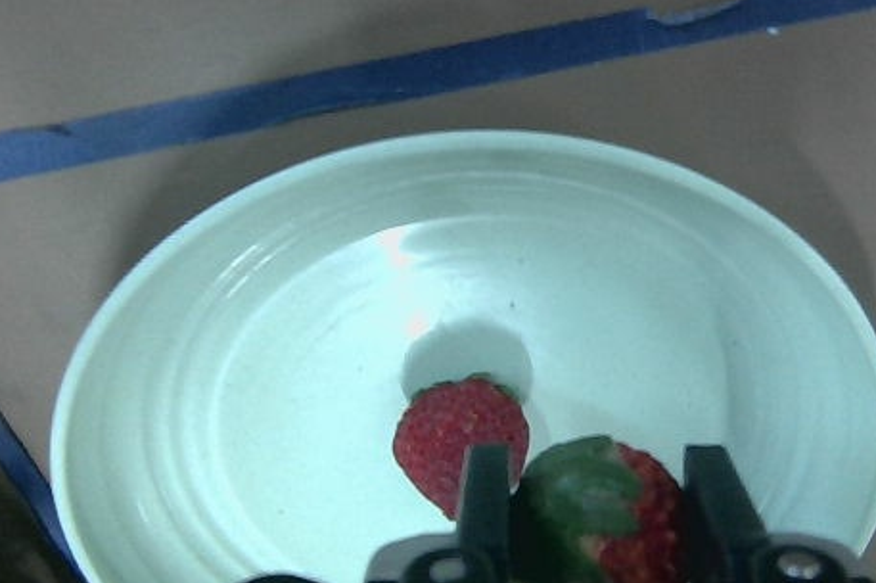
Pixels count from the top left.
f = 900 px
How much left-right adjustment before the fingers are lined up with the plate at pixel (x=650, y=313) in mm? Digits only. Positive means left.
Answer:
-14
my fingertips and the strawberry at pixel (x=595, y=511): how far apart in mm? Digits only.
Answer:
16
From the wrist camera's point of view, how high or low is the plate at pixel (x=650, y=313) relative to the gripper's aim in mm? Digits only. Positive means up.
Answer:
+18
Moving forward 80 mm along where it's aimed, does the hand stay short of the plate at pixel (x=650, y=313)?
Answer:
No
